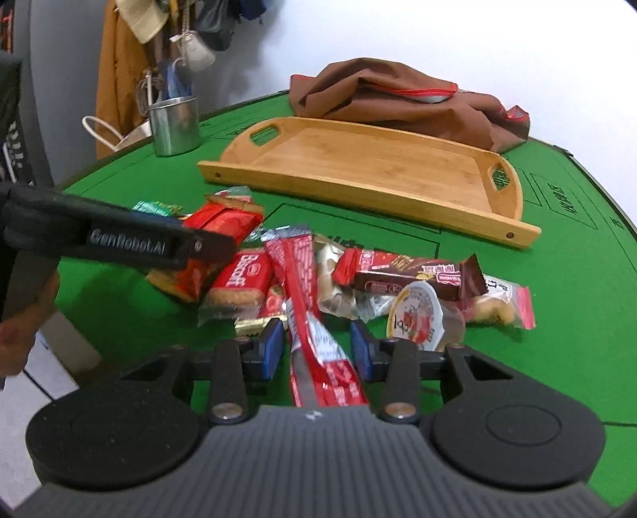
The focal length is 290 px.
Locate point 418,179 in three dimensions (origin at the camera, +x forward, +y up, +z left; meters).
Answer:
(0.331, 0.088, -0.124)

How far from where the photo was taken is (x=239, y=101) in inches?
42.27

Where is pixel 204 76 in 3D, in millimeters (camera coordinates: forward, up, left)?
(1063, 772, 476)

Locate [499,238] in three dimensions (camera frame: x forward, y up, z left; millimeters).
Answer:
(244, 14, -177)

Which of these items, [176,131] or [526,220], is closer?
[526,220]

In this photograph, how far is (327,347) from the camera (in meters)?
0.121

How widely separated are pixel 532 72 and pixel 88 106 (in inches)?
58.17

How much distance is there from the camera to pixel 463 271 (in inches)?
6.56

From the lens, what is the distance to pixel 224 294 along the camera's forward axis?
0.558 ft

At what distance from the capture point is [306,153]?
392mm

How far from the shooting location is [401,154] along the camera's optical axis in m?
0.398

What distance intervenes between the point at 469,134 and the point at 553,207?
18.0 cm

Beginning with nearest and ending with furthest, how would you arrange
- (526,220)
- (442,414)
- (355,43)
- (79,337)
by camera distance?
(442,414) → (79,337) → (526,220) → (355,43)

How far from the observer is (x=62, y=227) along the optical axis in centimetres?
7.6

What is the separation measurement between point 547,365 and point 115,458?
0.744ft

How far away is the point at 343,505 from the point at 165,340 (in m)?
0.165

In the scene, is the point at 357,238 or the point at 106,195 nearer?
the point at 357,238

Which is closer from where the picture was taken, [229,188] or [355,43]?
[229,188]

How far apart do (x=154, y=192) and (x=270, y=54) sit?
0.874m

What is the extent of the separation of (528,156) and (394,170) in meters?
0.438

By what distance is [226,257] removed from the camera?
0.163 metres

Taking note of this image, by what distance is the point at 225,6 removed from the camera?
0.592m

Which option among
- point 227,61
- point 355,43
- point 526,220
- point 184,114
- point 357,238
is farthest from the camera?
point 227,61
